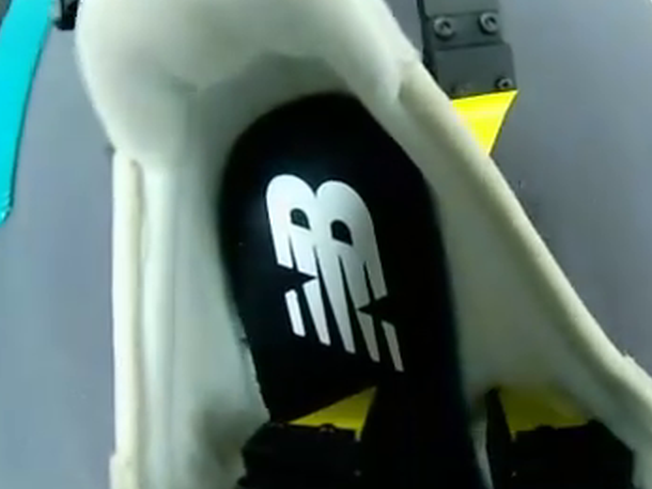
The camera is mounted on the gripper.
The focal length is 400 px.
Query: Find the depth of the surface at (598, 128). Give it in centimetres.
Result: 13.2 cm
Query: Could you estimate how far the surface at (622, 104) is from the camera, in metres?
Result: 0.131 m
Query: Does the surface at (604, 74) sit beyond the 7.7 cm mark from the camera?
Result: yes
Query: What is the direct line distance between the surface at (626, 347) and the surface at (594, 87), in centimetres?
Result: 11.4 cm
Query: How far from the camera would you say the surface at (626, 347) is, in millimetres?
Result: 117 mm
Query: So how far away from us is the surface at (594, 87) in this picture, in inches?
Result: 5.3 in
